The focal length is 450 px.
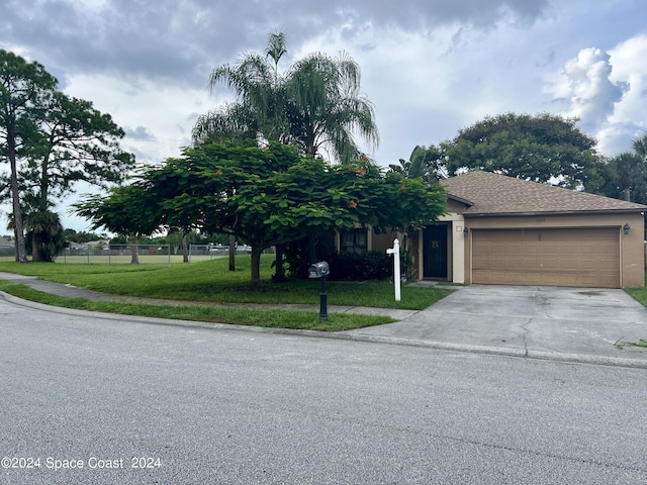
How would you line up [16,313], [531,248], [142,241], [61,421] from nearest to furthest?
1. [61,421]
2. [16,313]
3. [531,248]
4. [142,241]

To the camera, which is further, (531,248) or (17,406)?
(531,248)

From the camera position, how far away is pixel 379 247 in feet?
60.7

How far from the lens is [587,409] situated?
14.8ft

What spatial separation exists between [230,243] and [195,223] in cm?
890

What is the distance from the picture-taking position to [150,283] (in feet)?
57.9

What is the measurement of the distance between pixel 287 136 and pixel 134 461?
15843 mm

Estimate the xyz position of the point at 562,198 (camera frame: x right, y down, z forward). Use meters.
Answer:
(9.12, -1.68, 17.03)

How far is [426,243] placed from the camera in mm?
18641

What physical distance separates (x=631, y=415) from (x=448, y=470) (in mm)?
2393

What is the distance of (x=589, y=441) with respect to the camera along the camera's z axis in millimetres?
3736

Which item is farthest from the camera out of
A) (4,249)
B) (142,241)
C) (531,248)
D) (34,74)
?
(142,241)

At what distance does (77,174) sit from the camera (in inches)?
1510

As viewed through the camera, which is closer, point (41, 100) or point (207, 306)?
point (207, 306)

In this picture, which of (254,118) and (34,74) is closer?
(254,118)

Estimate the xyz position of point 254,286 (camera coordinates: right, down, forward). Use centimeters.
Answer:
(-229, 145, 1474)

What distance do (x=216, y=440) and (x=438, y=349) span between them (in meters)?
4.60

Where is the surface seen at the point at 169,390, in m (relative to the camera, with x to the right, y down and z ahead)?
(-1.71, 1.64, 4.95)

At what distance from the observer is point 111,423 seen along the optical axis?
13.1ft

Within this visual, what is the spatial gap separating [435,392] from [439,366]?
1.26m

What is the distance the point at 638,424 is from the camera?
412 centimetres

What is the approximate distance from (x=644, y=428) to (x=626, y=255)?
13.5 meters

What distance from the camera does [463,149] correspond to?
120 feet
